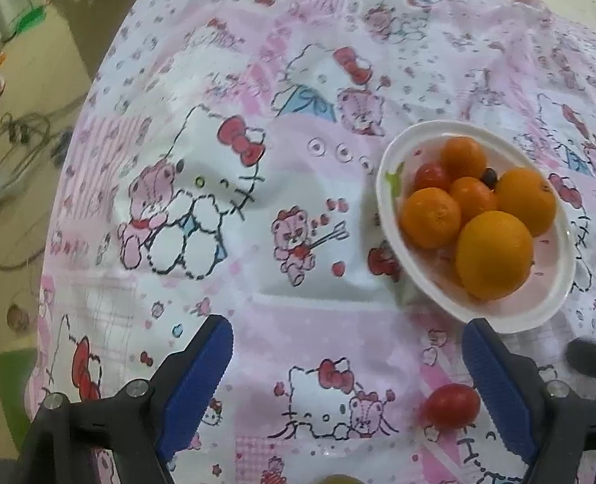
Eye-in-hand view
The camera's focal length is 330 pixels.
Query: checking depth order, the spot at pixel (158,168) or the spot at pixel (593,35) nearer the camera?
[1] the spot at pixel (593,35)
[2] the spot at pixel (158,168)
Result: 2
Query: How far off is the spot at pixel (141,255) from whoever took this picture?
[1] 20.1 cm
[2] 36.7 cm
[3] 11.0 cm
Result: 1
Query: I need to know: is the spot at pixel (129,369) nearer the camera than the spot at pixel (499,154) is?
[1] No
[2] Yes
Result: 2
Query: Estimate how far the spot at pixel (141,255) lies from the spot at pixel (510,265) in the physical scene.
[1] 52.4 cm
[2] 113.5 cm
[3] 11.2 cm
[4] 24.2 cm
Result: 4
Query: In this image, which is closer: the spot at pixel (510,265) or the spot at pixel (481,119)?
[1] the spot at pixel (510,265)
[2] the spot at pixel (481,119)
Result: 1
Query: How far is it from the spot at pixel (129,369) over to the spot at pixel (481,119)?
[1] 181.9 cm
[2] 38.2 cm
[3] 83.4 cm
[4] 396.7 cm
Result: 2
